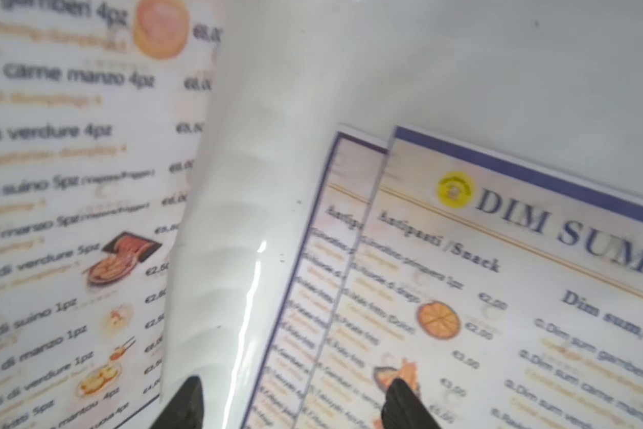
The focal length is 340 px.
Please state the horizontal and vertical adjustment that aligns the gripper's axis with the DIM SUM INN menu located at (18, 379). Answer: Left 11.6 cm and down 3.5 cm
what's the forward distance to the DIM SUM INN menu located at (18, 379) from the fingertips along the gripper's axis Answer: 2.9 cm
